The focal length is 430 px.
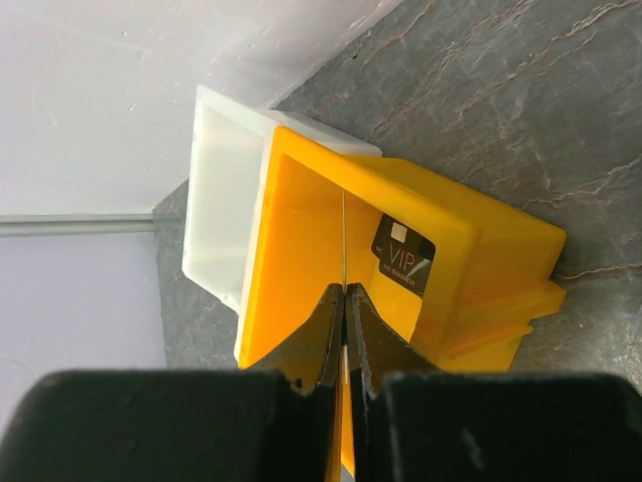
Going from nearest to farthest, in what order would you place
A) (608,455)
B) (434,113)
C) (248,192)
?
1. (608,455)
2. (434,113)
3. (248,192)

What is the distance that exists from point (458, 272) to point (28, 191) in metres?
0.616

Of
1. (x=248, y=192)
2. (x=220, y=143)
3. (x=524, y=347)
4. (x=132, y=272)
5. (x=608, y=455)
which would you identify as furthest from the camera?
(x=132, y=272)

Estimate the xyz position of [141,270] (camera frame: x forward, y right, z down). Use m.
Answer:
(0.810, -0.324, 0.054)

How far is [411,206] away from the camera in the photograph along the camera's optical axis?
13.4 centimetres

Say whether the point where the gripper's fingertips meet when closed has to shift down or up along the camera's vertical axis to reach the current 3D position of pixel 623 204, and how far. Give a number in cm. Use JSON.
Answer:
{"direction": "up", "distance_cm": 3.1}

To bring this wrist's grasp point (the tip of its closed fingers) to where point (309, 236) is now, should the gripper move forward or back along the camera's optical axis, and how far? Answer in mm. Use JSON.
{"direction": "forward", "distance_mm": 76}

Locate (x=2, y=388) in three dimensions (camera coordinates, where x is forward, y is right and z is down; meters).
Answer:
(0.682, -0.479, 0.222)

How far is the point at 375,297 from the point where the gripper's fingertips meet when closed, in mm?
114

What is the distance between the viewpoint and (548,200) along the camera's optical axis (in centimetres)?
17.5

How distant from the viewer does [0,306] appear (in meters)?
0.695

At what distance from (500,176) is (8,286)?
0.769 meters

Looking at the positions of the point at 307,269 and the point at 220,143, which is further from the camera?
the point at 220,143

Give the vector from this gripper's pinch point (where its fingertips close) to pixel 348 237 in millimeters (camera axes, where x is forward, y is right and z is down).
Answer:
(91, 7, -20)

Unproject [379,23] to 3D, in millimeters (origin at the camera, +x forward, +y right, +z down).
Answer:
(255, 35, -129)

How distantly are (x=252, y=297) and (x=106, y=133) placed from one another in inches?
10.81

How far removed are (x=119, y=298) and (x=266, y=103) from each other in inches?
22.04

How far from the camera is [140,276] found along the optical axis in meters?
0.807

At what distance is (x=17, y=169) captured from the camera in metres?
0.483

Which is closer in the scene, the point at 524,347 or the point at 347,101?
the point at 524,347

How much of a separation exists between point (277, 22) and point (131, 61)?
10.3 centimetres

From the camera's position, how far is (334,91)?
298 millimetres

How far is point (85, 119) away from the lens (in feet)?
1.233

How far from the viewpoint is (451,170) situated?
21.6 cm

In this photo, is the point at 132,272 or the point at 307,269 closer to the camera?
the point at 307,269

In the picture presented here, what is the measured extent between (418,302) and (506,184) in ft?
0.255

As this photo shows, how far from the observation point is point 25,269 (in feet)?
2.353
